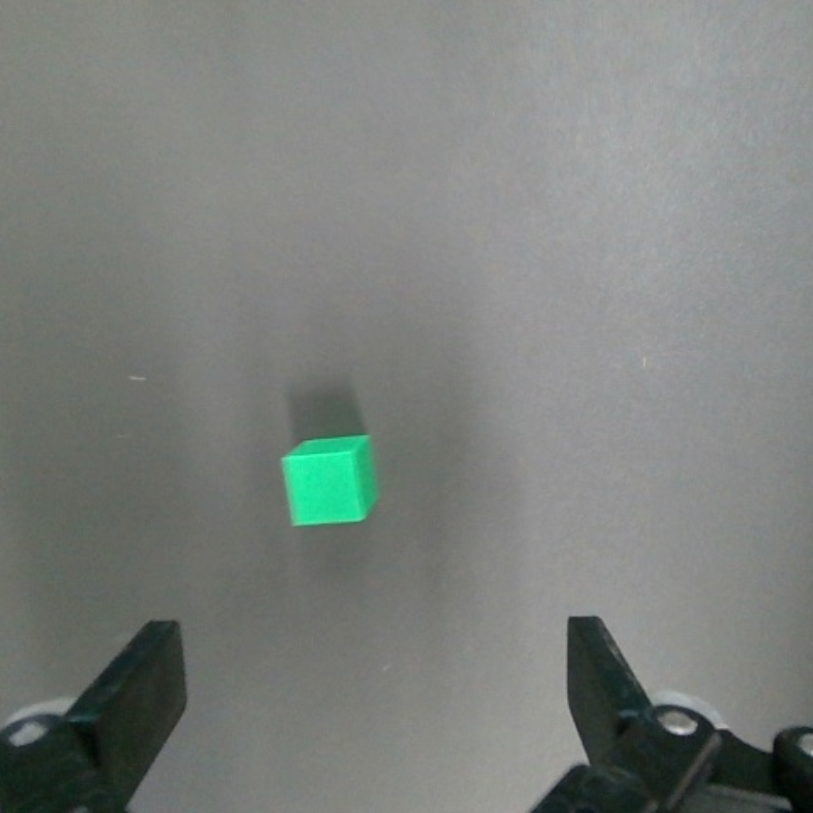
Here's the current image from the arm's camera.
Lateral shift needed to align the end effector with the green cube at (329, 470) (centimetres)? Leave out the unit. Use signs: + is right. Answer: -3.2
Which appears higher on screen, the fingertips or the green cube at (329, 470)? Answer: the green cube at (329, 470)
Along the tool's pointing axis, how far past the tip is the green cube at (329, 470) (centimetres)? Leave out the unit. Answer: 14.9
